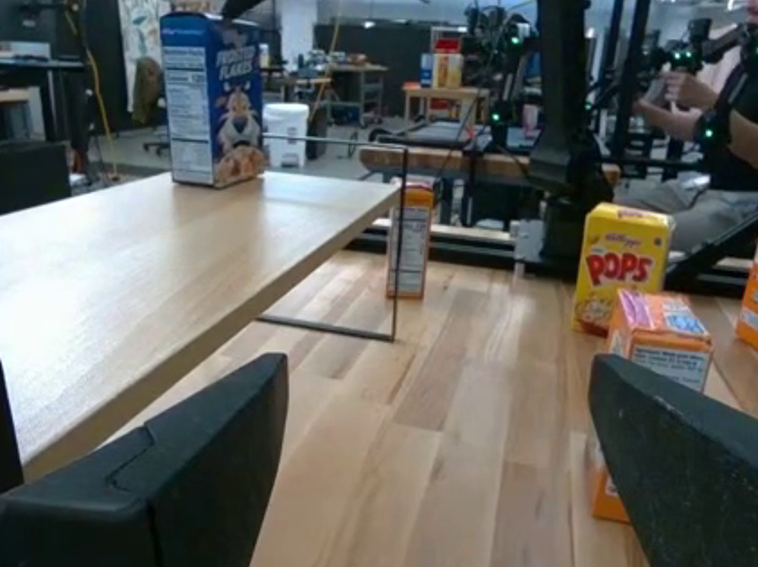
hey which is nearer the gripper tips, the blue cereal box seen at column 212, row 70 or the orange box seen at column 660, row 336?
the orange box
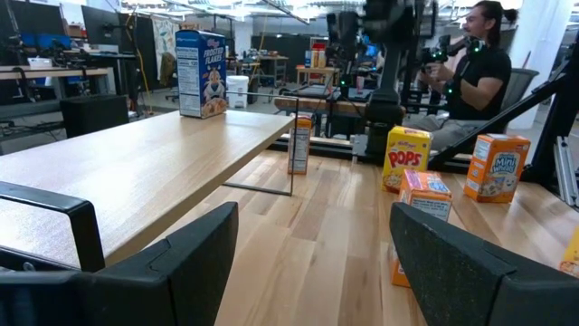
hey which is nearer the gripper tips, the blue cereal box seen at column 200, row 49 or the orange box seen at column 425, row 193?
the orange box
